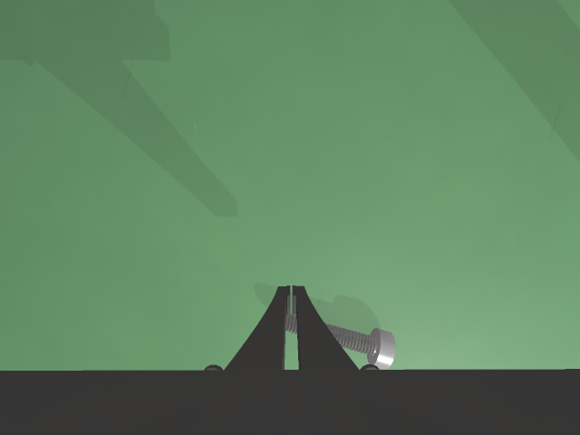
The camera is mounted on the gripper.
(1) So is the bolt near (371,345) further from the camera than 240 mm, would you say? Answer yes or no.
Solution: No.
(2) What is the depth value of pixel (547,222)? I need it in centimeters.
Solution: ~18.9 cm.
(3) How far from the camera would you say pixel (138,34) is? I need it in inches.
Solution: ~7.5 in.
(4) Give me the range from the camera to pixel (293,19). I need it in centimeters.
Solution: ~18.7 cm.
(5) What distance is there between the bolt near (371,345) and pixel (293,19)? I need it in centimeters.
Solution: ~21.8 cm.
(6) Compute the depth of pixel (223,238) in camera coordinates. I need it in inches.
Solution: ~7.6 in.
